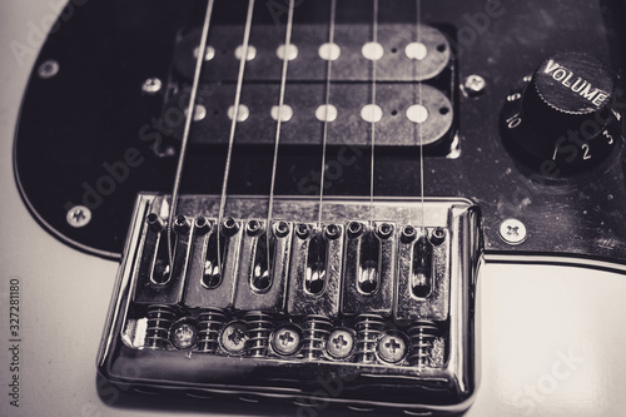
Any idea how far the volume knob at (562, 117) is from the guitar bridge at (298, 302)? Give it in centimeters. About 7.1 centimeters apart.
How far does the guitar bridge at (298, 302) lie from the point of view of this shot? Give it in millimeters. It's roughly 194 millimeters from the lens.
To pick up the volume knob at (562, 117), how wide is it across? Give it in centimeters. It's about 2.5 centimeters across.
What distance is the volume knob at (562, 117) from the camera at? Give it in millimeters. Around 202 millimeters.
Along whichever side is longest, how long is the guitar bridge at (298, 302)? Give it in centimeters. It's about 7.6 centimeters long.
